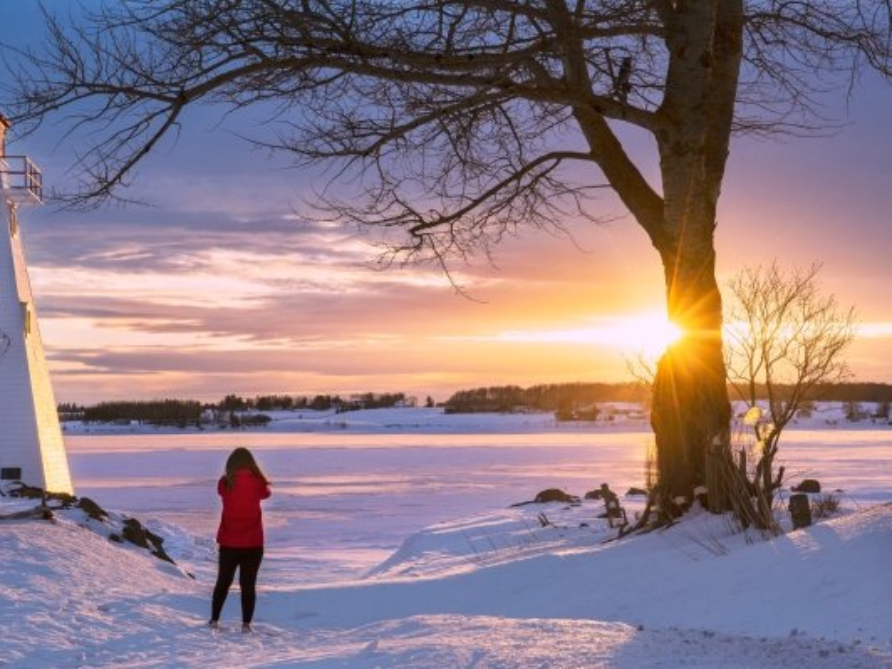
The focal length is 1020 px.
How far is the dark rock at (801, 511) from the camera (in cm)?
1068.0
